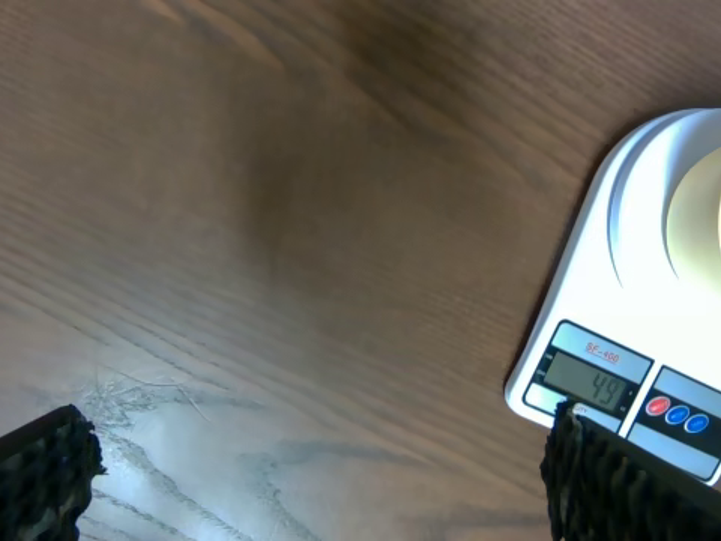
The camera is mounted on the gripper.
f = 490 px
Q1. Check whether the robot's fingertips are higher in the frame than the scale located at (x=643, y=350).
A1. no

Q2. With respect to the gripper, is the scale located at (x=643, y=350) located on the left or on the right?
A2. right

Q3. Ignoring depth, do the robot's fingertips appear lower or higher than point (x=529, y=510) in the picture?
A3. higher

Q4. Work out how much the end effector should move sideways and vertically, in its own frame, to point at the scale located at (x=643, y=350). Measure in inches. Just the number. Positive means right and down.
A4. [7.4, 3.8]

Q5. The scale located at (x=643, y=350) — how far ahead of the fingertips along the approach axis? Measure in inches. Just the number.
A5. 6.6

